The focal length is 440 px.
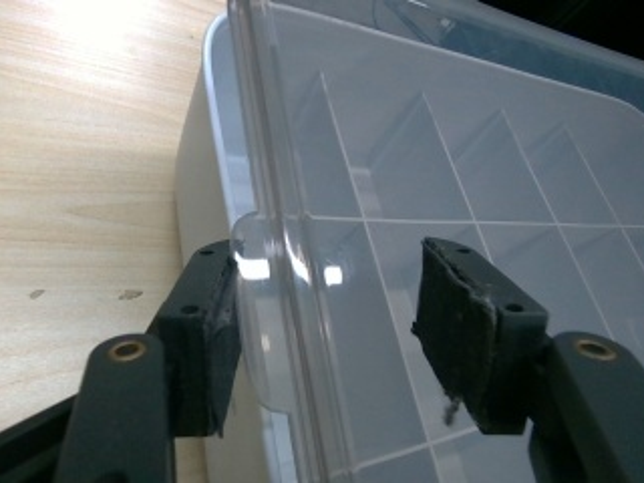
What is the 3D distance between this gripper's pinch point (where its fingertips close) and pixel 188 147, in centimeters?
8.7

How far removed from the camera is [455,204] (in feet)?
0.74

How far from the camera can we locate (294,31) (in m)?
0.18

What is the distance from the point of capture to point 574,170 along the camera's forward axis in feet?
0.87

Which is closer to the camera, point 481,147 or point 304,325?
point 304,325

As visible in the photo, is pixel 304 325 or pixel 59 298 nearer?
pixel 304 325

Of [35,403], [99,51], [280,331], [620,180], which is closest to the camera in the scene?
[280,331]

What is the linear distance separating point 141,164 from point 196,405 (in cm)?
15.5

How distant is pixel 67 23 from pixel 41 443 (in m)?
0.23

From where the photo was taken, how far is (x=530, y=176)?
25.0 centimetres

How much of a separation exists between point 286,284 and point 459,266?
35 millimetres

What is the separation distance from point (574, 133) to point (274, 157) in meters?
0.24

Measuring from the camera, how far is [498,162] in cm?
24.7

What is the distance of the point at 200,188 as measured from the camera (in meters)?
0.14

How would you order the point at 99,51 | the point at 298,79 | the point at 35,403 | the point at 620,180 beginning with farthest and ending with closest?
the point at 620,180
the point at 99,51
the point at 298,79
the point at 35,403

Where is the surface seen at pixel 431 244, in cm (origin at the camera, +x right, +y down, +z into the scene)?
(2.4, 0.1, 10.0)

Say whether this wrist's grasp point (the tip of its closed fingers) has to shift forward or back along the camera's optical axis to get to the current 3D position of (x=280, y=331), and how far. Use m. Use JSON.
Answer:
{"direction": "back", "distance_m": 0.029}

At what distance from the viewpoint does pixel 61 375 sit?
147 mm

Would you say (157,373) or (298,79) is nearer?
(157,373)

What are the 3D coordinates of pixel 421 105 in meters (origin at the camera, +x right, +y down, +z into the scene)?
(0.050, -0.069, 0.224)

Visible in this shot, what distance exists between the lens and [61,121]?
0.19 m

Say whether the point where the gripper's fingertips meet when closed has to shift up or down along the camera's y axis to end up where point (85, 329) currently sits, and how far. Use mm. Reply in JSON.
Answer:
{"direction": "down", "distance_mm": 25}

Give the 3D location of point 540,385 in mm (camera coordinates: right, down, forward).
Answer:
(35, 23, 72)

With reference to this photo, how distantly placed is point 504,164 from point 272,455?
0.22 metres

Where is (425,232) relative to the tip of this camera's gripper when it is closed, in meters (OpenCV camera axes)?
(0.046, -0.012, 0.098)

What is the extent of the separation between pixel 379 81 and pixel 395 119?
0.02 metres

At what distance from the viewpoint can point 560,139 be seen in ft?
0.87
